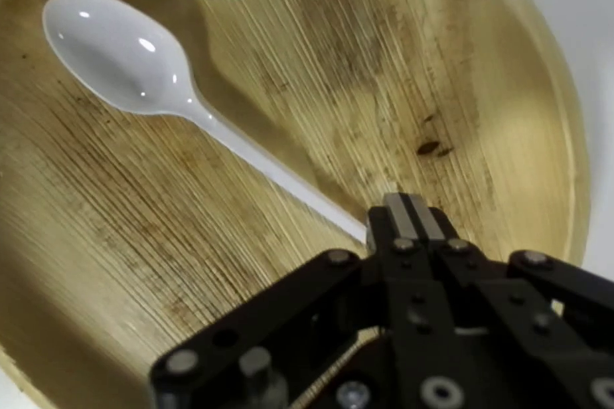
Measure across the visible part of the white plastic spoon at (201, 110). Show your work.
Actual size ~ 12.9 cm
Endpoints: (45, 3), (320, 192)
Apparent size = sqrt((320 - 45)**2 + (192 - 3)**2) = 334 px
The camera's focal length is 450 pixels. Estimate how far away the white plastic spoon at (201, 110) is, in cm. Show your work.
Depth = focal length * actual size / apparent size = 450 * 12.9 / 334 = 17.4 cm
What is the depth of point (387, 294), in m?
0.098
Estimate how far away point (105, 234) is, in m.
0.203
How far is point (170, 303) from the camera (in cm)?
20.9
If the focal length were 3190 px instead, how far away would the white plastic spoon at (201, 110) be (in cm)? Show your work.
Depth = focal length * actual size / apparent size = 3190 * 12.9 / 334 = 123.2 cm
